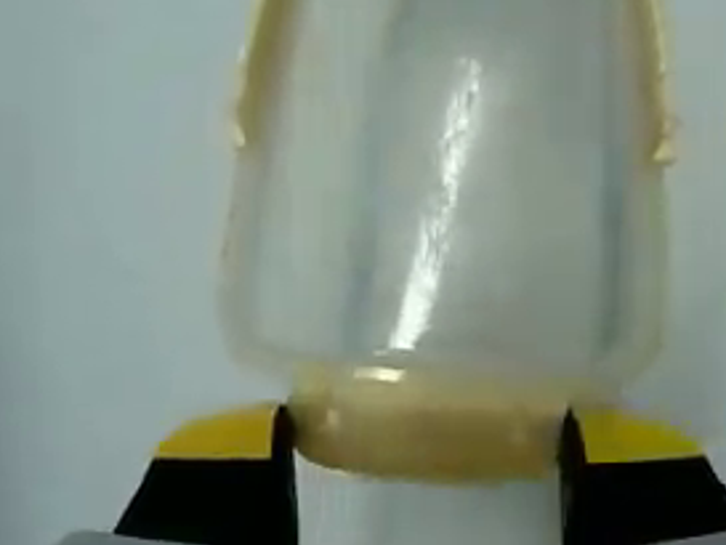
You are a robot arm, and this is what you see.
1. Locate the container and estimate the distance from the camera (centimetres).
(x=450, y=126), 17.1 centimetres
